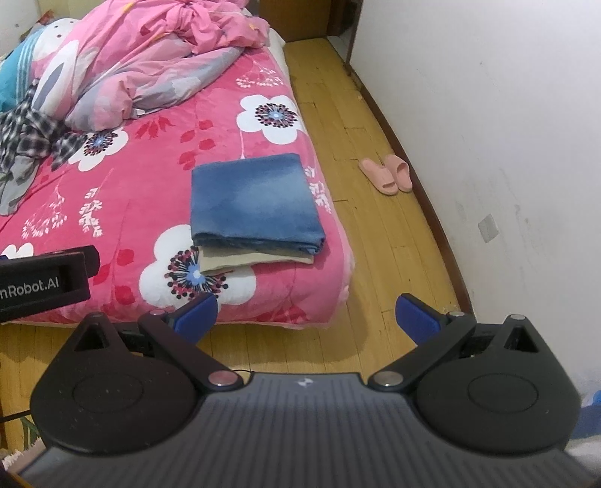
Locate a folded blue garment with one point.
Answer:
[253,200]

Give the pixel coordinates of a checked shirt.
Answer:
(27, 136)

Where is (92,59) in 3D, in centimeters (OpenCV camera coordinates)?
(-71.7, -60.4, 61.4)

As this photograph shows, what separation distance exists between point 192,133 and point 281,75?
1.493ft

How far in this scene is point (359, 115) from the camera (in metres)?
1.650

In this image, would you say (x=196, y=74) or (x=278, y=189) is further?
(x=196, y=74)

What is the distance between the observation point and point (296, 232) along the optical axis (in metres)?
0.489

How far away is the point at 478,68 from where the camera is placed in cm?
73.9

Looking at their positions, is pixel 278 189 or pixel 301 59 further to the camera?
pixel 301 59

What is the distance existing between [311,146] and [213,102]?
0.379 m

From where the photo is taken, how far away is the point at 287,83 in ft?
3.124

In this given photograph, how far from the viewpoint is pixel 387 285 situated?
1079 mm

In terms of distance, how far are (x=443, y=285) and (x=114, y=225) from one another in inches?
48.02

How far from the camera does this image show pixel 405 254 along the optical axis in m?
1.162

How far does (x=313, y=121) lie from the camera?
5.130 feet

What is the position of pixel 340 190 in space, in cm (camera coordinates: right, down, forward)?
(18.2, -21.2, 130.3)

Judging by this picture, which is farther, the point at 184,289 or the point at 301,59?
the point at 301,59

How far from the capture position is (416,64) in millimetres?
1117

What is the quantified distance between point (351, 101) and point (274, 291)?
1.616m
